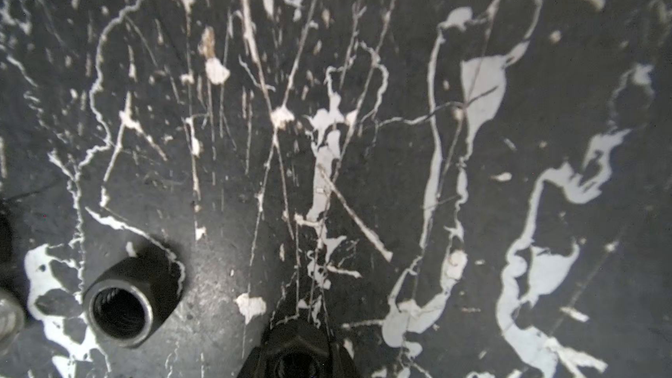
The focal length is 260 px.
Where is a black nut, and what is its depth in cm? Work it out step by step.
Location: (297, 342)
Edge pixels: (268, 362), (329, 356)
Apparent size = sqrt((329 - 268)^2 + (362 - 356)^2) = 61 px
Real size ≈ 2.0 cm
Depth = focal length * real size / apparent size = 260 * 2.0 / 61 = 8.5 cm
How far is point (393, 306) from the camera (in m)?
0.093
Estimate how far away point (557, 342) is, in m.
0.093
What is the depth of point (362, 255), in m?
0.090
